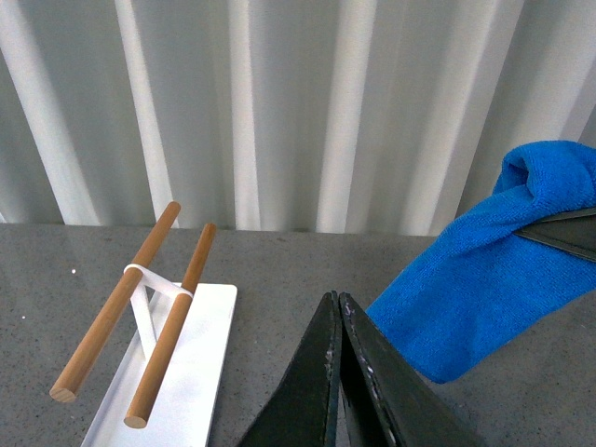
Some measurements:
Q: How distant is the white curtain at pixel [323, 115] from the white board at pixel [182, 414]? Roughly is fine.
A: Approximately 44 centimetres.
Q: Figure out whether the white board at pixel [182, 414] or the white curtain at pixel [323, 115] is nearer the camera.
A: Closer: the white board
